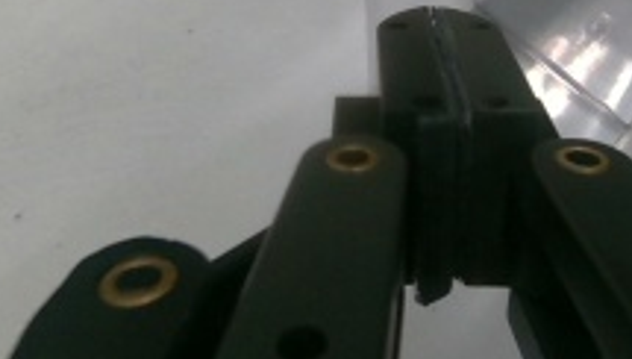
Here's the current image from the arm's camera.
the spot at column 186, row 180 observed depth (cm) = 15.3
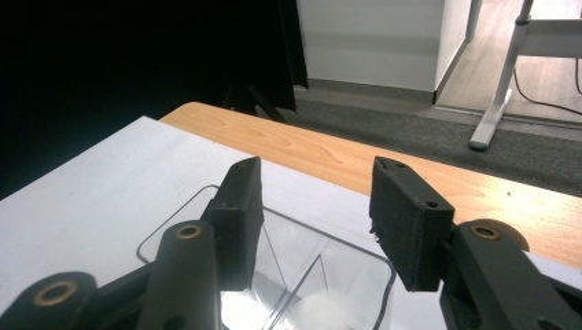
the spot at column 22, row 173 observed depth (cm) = 79.2
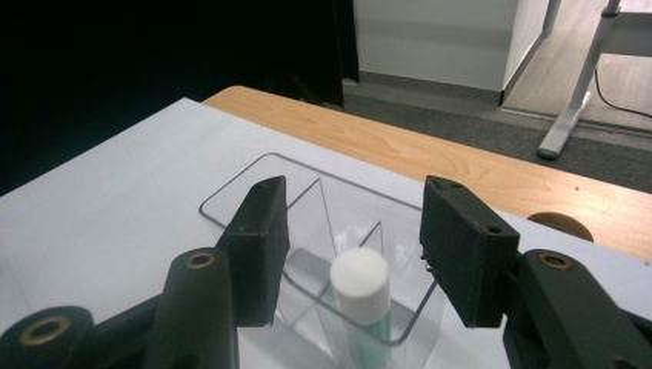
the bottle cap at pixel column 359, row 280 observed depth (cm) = 14.1
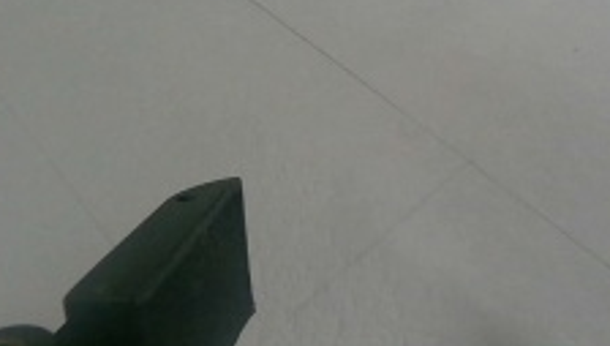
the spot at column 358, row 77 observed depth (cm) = 21.0
